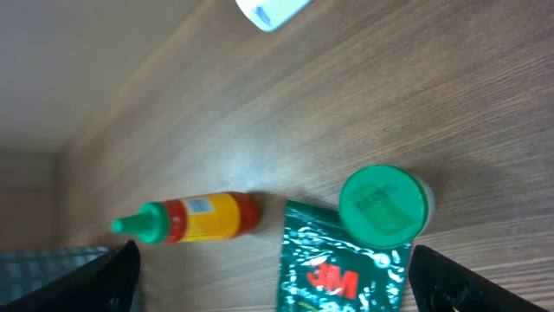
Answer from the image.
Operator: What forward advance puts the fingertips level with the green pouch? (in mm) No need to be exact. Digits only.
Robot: 148
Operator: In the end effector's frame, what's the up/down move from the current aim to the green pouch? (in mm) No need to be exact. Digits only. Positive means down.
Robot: 173
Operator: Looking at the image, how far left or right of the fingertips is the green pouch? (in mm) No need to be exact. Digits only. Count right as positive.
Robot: 73
